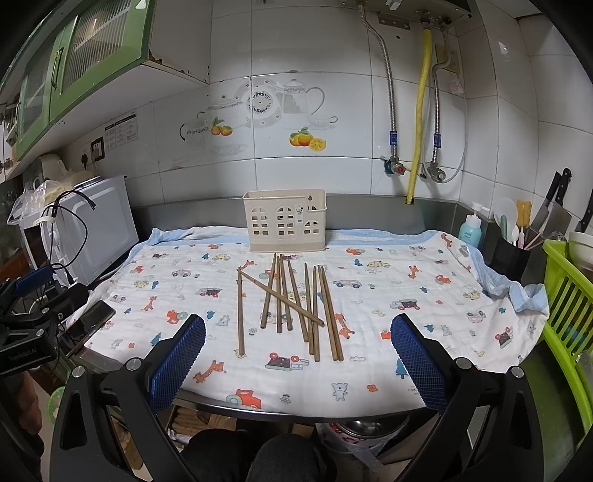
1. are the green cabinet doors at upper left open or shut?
The green cabinet doors are shut.
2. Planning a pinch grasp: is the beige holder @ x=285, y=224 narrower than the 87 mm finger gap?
no
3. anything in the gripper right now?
No, it's empty
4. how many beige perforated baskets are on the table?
There is one beige perforated basket.
